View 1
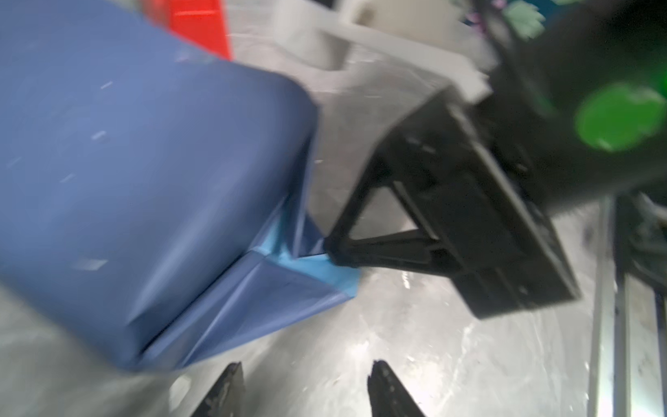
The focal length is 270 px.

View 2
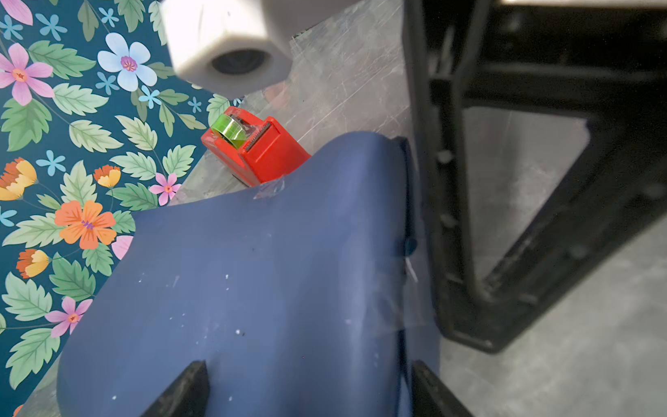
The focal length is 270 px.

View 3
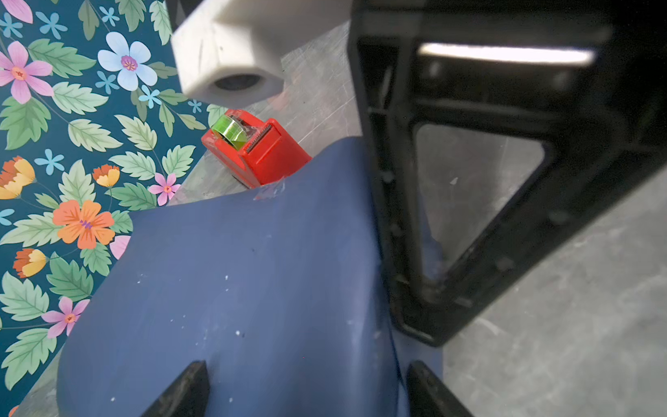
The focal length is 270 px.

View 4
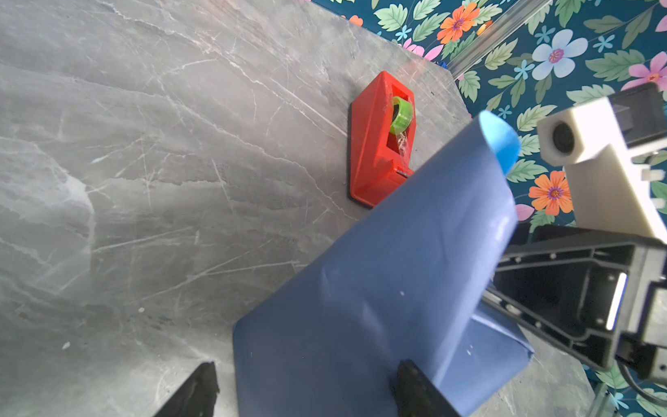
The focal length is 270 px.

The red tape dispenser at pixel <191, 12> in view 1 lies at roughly 0.221 meters from the camera.
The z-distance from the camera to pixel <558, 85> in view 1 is 0.084 meters.
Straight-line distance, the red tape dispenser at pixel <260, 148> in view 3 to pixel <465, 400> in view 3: 0.214 meters.
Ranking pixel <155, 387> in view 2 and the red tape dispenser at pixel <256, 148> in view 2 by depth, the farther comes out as the red tape dispenser at pixel <256, 148> in view 2.
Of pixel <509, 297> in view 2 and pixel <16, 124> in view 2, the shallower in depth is pixel <509, 297> in view 2.
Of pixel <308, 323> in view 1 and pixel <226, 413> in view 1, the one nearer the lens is pixel <226, 413> in view 1.
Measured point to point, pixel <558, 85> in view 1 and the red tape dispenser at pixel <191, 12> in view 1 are 0.255 meters apart.
